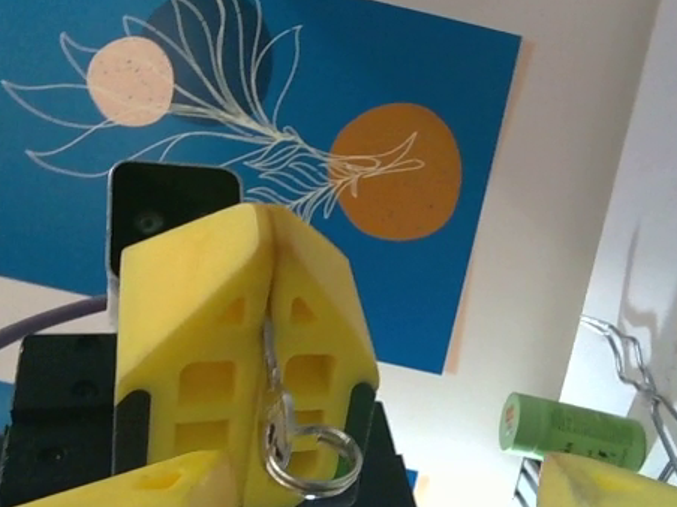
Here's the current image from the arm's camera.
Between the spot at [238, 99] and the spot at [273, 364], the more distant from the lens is the spot at [238, 99].
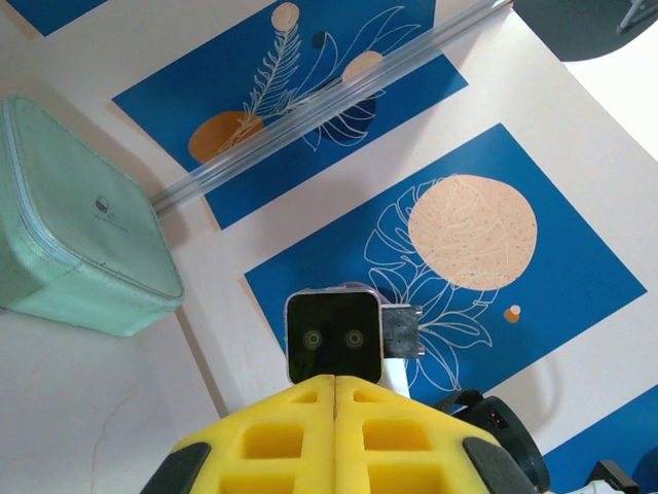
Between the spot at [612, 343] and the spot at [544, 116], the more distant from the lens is the spot at [544, 116].
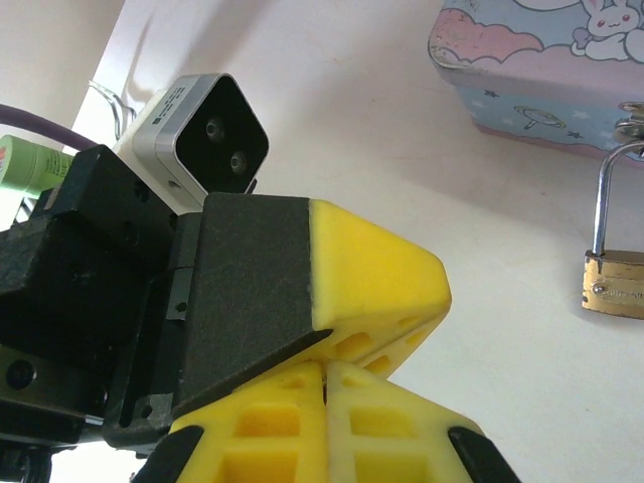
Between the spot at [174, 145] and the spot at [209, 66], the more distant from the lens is the spot at [209, 66].
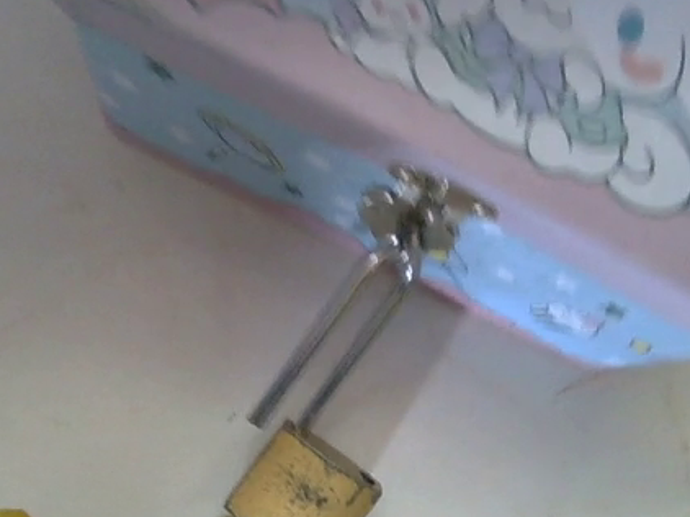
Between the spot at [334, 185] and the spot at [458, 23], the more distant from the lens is the spot at [334, 185].
